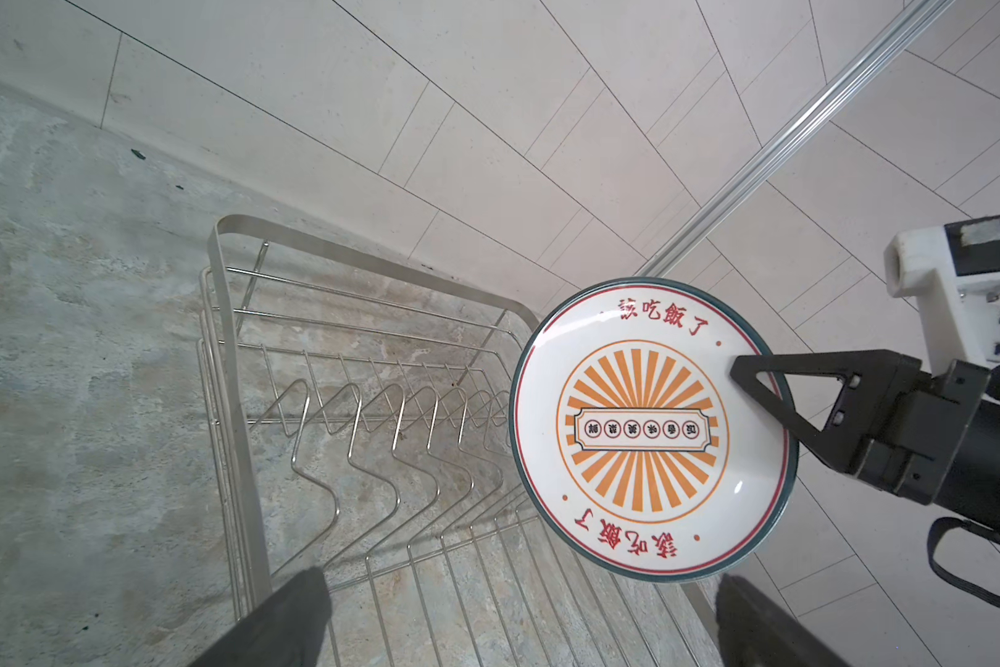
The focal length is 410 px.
left or right of the jaws: the sunburst plate at (647, 427)
In this image, the sunburst plate at (647, 427) sits on the gripper's right.

What's the lateral misalignment of the prongs at (353, 437) relative to the jaws?
The left/right gap between the gripper fingers and the prongs at (353, 437) measures 13.1 cm to the left.

Distance of the sunburst plate at (647, 427) from the lens?
From where the picture was taken, the sunburst plate at (647, 427) is about 28.5 cm away.

how far in front of the tool tip is the prongs at (353, 437), along the approach
Moving straight along its axis, the tool tip reaches the level of the prongs at (353, 437) after 19.3 cm.

